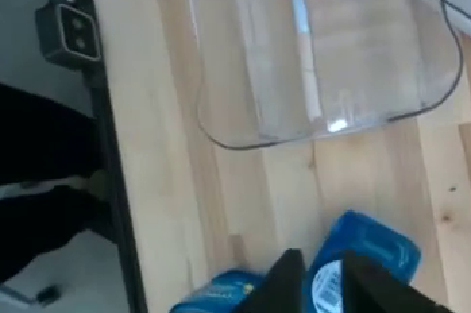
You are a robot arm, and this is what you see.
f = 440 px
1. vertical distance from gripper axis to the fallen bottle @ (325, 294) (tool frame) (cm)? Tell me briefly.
You need 13.6 cm down.
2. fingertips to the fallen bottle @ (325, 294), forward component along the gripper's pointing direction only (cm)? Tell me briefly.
20.0 cm from the fingertips.
